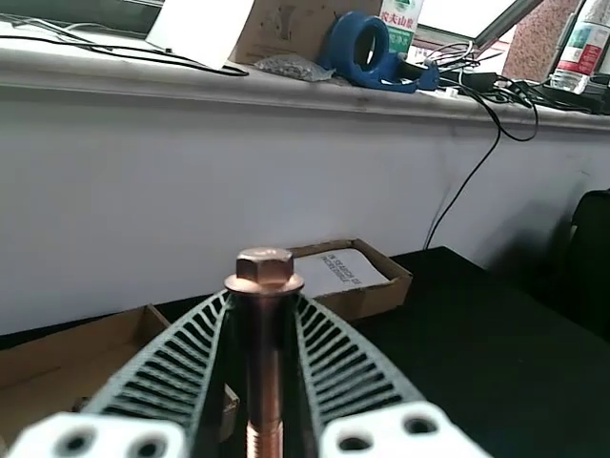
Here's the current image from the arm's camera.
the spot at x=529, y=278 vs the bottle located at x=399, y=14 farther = spot at x=529, y=278
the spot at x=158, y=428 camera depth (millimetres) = 71
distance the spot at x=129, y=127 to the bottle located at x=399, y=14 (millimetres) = 374
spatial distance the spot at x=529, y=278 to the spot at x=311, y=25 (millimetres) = 787
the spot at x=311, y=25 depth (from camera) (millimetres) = 478
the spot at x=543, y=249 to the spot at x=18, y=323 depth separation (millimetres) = 565
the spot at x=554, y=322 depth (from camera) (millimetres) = 623
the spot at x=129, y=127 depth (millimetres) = 391
